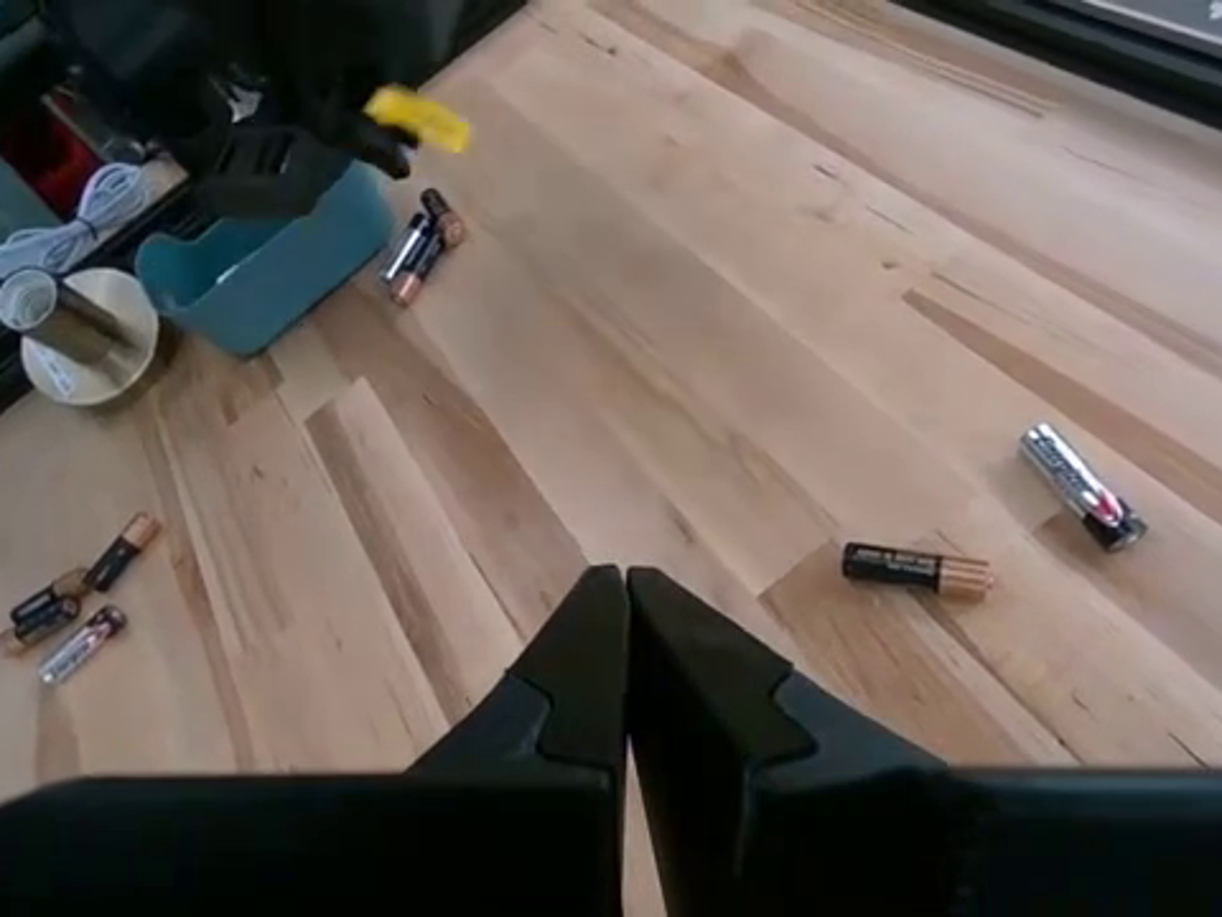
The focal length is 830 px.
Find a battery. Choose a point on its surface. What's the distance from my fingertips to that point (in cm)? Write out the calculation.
Where the fingertips would meet: pixel (637, 600), depth ≈ 10.9 cm
Battery: pixel (1103, 510), depth ≈ 27.8 cm
Ahead = object depth - fingertip depth = 27.8 - 10.9 = 16.9 cm
Right of the fingertips ≈ 17.4 cm
Down from the fingertips ≈ -0.1 cm
Total distance = sqrt(ahead^2 + right^2 + down^2) = sqrt(16.9^2 + 17.4^2 + (-0.1)^2) = 24.3 cm
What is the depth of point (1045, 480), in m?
0.302
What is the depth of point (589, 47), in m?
0.551
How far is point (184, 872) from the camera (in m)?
0.035
